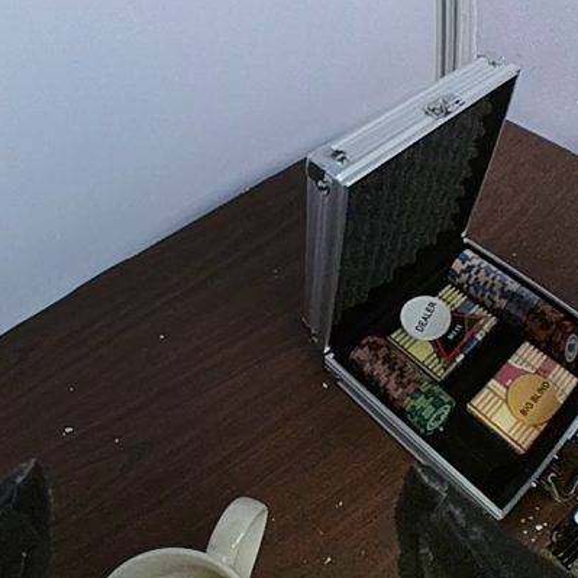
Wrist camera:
**If a waterline drawn on the image rose steadily from its bottom edge, which of the small silver aluminium briefcase at x=394, y=187 or the white patterned ceramic mug at x=229, y=556 would it reach last?**
The small silver aluminium briefcase

**For an arm entering from the right edge of the camera's view, which of the white patterned ceramic mug at x=229, y=556 or the small silver aluminium briefcase at x=394, y=187 is first in line?**
The small silver aluminium briefcase

**If this image were a map with north pointing up, which of the white patterned ceramic mug at x=229, y=556 or the small silver aluminium briefcase at x=394, y=187 would lie further north?**
The small silver aluminium briefcase

**In an unmirrored copy of the camera image, which side of the white patterned ceramic mug at x=229, y=556 would the small silver aluminium briefcase at x=394, y=187 appear on: right or left?**
Right

